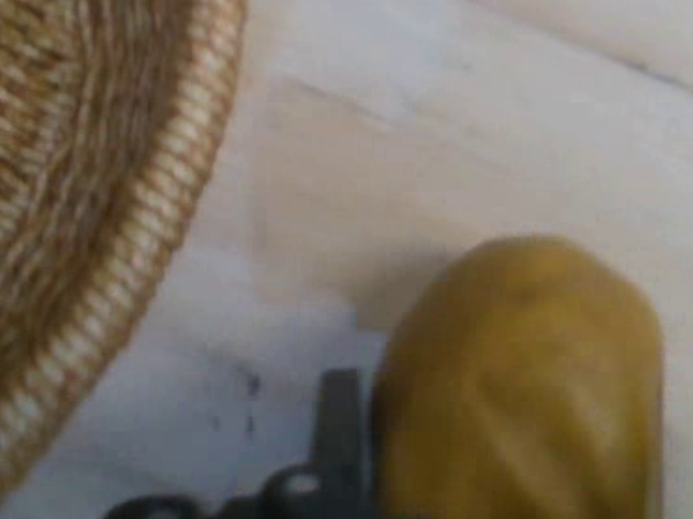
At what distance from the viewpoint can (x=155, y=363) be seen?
240mm

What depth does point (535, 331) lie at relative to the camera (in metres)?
0.18

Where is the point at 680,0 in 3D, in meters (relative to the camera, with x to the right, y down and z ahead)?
(0.073, -0.057, 0.247)

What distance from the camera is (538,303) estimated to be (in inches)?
7.14

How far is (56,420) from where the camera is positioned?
0.17 metres

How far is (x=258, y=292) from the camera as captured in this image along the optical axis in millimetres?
242

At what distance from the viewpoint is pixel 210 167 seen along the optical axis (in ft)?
0.60

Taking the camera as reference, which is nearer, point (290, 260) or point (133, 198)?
point (133, 198)

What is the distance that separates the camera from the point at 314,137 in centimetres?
24.5

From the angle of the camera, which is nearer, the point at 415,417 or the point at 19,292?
the point at 415,417

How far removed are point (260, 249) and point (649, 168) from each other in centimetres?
8.6

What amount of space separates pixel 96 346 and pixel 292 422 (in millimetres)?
78

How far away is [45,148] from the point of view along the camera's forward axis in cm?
23.9

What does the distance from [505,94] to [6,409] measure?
12.9 centimetres

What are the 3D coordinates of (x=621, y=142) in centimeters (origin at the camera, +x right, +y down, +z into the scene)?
(5.9, -2.5, 24.4)

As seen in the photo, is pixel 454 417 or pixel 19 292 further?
pixel 19 292

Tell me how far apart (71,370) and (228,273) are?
3.06 inches

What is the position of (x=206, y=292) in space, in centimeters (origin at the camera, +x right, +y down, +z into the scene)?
(-3.0, 0.7, 24.2)

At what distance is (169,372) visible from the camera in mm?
240

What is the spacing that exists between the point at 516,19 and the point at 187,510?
0.499 ft

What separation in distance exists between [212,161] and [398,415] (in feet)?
0.17
